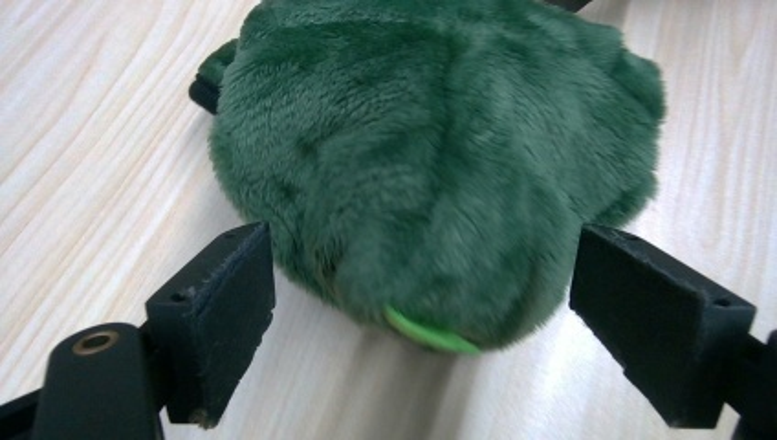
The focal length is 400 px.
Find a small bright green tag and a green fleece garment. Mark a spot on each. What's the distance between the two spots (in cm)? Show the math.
Small bright green tag: pixel (438, 338), depth ~ 11.6 cm
Green fleece garment: pixel (435, 125), depth ~ 11.7 cm
Gap across the image ~ 6.2 cm
Depth gap = 11.7 - 11.6 = 0.1 cm
Total distance = sqrt(gap across the image**2 + depth gap**2) = sqrt(6.2**2 + 0.1**2) = 6.2 cm
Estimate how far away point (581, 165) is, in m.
0.124
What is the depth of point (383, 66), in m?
0.126
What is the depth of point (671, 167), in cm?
17.6
